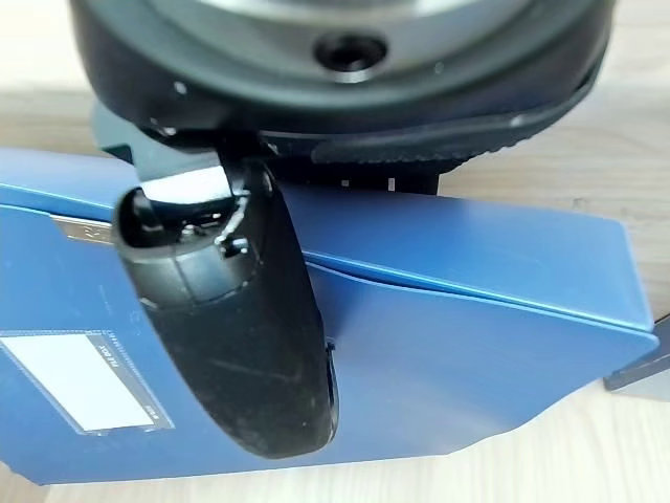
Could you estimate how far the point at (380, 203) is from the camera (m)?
Depth: 0.103 m.

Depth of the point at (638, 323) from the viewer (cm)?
I'd say 8.1 cm.

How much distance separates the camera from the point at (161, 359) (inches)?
Close to 4.6 in.

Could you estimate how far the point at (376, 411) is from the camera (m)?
It's about 0.137 m away.

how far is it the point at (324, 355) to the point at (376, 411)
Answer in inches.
The distance is about 2.9 in.

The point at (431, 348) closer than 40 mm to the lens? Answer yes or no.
no

